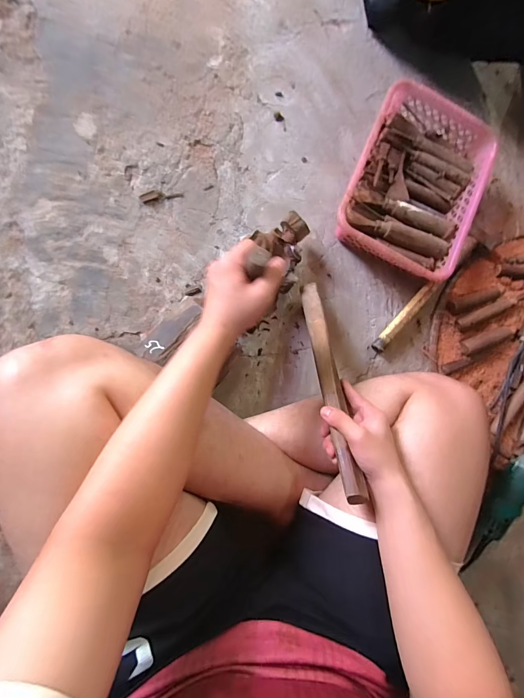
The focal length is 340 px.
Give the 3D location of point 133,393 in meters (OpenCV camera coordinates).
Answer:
(-0.137, 0.048, 0.358)

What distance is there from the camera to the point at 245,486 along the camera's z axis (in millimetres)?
435

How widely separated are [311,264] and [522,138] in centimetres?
52.0

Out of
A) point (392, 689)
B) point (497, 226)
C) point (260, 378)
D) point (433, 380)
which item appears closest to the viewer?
point (392, 689)

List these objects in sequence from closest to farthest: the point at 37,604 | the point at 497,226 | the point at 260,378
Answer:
the point at 37,604 → the point at 260,378 → the point at 497,226

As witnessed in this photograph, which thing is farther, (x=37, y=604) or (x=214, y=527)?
(x=214, y=527)

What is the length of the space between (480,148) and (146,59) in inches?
24.73

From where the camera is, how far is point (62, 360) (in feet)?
1.126

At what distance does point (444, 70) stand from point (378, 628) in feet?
3.032

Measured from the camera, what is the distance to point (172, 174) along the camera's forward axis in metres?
0.620

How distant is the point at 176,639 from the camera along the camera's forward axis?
0.349 m

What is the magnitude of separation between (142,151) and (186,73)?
6.63 inches

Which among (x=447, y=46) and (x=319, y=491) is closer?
(x=319, y=491)

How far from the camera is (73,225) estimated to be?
1.954ft

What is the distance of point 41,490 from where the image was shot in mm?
304

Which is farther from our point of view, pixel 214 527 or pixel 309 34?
pixel 309 34

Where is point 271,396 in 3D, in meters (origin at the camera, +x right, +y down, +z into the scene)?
(0.017, 0.087, 0.603)

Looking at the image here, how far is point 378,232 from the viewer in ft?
1.939

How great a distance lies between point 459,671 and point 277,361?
1.453 ft

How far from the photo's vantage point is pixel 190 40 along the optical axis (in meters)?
0.630

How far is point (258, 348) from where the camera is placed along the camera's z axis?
608 mm

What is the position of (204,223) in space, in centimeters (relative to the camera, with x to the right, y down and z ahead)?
(-10.4, -23.0, 62.1)

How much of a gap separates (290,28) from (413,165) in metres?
0.344
